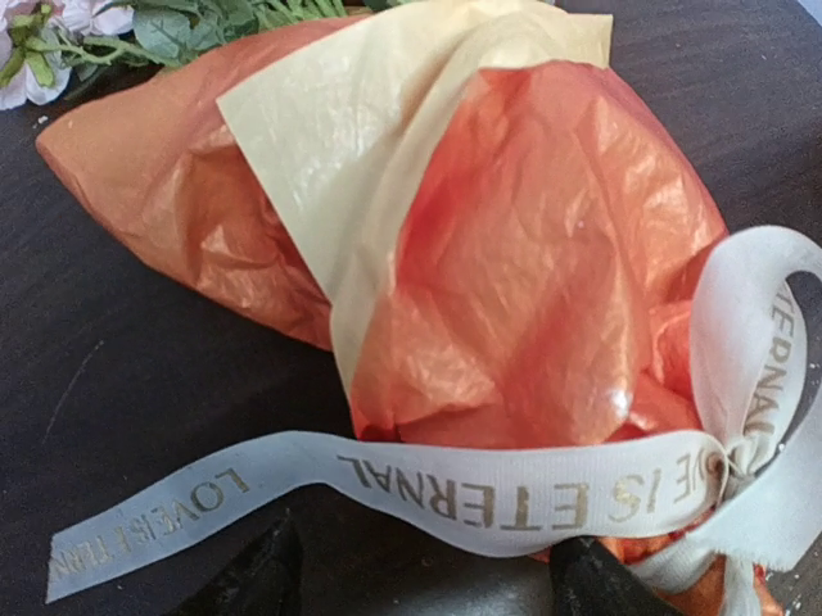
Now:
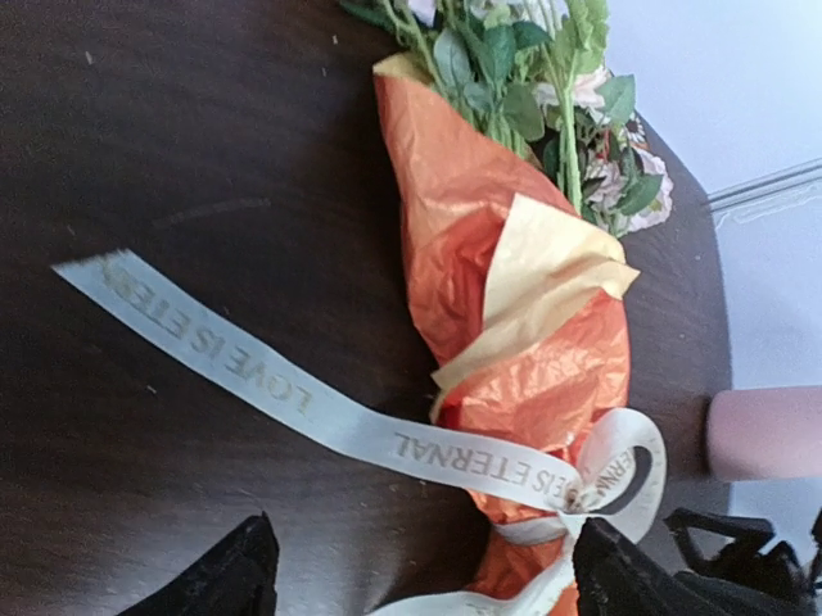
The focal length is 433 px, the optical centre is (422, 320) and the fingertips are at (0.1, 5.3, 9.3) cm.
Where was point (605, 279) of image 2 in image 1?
[487, 49]
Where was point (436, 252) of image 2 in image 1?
[224, 255]
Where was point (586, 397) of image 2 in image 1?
[605, 290]
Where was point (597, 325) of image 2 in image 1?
[533, 135]
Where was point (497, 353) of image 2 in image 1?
[358, 329]
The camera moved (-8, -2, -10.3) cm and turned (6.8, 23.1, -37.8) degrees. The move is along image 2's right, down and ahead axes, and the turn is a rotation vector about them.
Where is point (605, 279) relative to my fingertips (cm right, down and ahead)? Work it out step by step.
In image 1: (487, 49)
Lens distortion: large, but it has little effect on this depth
Without the rotation = (487, 49) rotated by (-6.8, -23.1, 37.8) degrees = (447, 157)
Disparity in x = 447 − 605 = -158 px
Pixels from centre = 447 − 422 = 25 px
Depth = (focal length × move right − pixels from centre × move ahead) / disparity = (433 × (-8) − 25 × (-10.3)) / (-158) = (-3464 − (-257.5)) / (-158) = -3206.5 / (-158) = 20.3 cm
Right of the camera ≈ 9.2 cm
Down from the camera ≈ -2.1 cm
From the fingertips = (right, down, depth) − fingertips = (9.2, -2.1, 20.3) − (0.1, 5.3, 9.3) = (9.1, -7.4, 11.0) cm
Between the fingers? no
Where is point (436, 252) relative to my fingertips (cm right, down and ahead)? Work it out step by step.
In image 1: (224, 255)
Lens distortion: large, but it has little effect on this depth
Without the rotation = (224, 255) rotated by (-6.8, -23.1, 37.8) degrees = (75, 93)
Disparity in x = 75 − 436 = -361 px
Pixels from centre = 75 − 422 = -347 px
Depth = (focal length × move right − pixels from centre × move ahead) / disparity = (433 × (-8) − (-347) × (-10.3)) / (-361) = (-3464 − 3574.1) / (-361) = -7038.1 / (-361) = 19.5 cm
Right of the camera = (x − centre x) × depth / focal length = (436 − 422) × 19.5 / 433 = 0.6 cm
Down from the camera = (y − centre y) × depth / focal length = (252 − 320) × 19.5 / 433 = -3.1 cm
From the fingertips = (right, down, depth) − fingertips = (0.6, -3.1, 19.5) − (0.1, 5.3, 9.3) = (0.5, -8.4, 10.2) cm
Between the fingers? no
